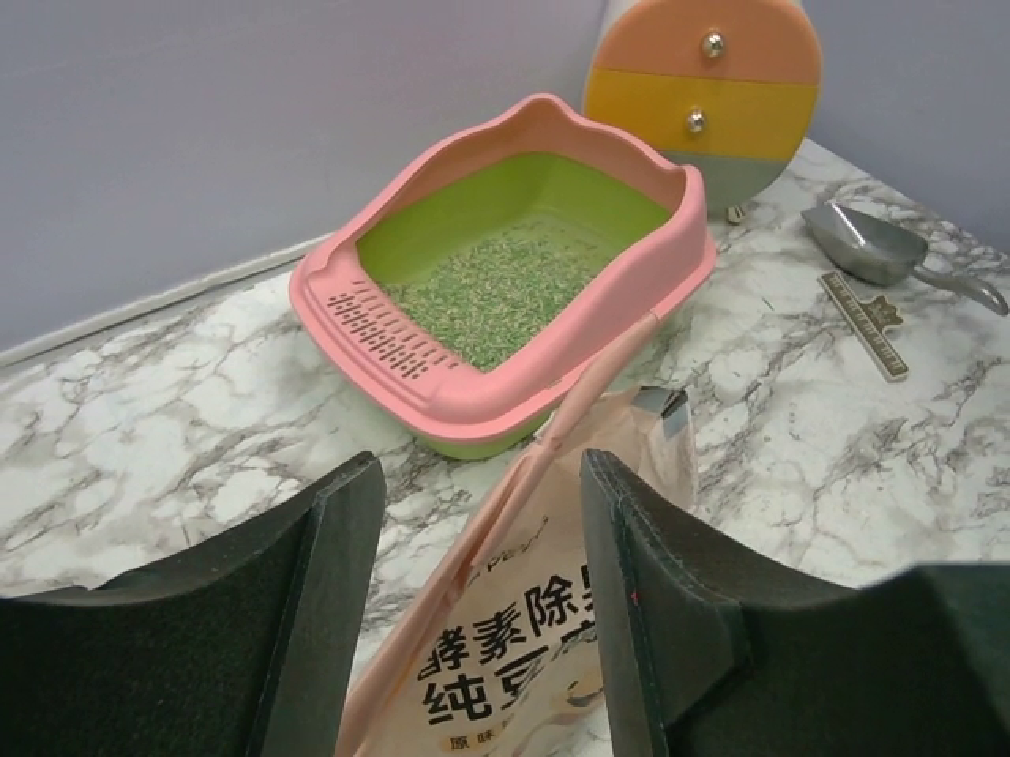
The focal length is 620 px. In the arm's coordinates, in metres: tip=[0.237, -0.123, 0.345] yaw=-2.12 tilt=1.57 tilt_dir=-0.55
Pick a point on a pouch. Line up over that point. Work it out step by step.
Pouch: pixel (537, 631)
Where the gripper would land: (494, 635)
Offset right in the image ≈ 0.018 m
Offset up in the image ≈ 0.007 m
Image right, in the arm's axes = (cos(yaw), sin(yaw)) = (cos(-2.12), sin(-2.12)) = (-0.522, -0.853)
Image up, in the arm's axes = (-sin(yaw), cos(yaw)) = (0.853, -0.522)
Move = offset right × image right + offset up × image up = 0.018 × (-0.522, -0.853) + 0.007 × (0.853, -0.522) = (-0.003, -0.019) m
New position = tip + move = (0.237, -0.123) + (-0.003, -0.019) = (0.234, -0.142) m
Length of the move = √((-0.003)² + (-0.019)²) = 0.019 m
Already lined up (within 0.02 m)? 0.019 < 0.02, so yes
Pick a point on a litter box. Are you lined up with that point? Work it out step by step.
Litter box: pixel (537, 357)
Where the gripper would land: (494, 635)
Offset right in the image ≈ 0.028 m
Offset up in the image ≈ 0.234 m
Image right, in the arm's axes = (cos(yaw), sin(yaw)) = (cos(-2.12), sin(-2.12)) = (-0.522, -0.853)
Image up, in the arm's axes = (-sin(yaw), cos(yaw)) = (0.853, -0.522)
Move = offset right × image right + offset up × image up = 0.028 × (-0.522, -0.853) + 0.234 × (0.853, -0.522) = (0.185, -0.146) m
New position = tip + move = (0.237, -0.123) + (0.185, -0.146) = (0.422, -0.269) m
Length of the move = √(0.185² + (-0.146)²) = 0.236 m
Lined up (within 0.02 m)? 0.236 ≥ 0.02, so no
